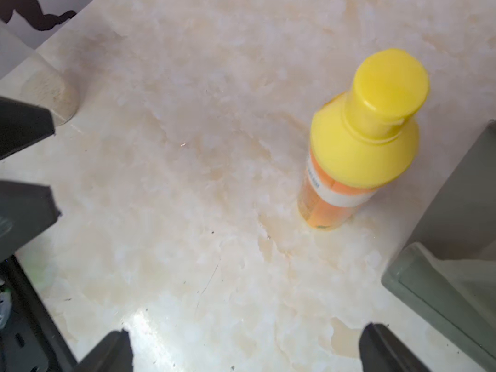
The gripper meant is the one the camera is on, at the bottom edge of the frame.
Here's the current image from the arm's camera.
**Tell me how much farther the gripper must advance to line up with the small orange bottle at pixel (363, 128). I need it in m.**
0.065

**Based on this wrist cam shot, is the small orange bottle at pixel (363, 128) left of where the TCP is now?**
no

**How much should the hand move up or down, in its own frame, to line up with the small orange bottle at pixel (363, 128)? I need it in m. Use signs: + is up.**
0.044

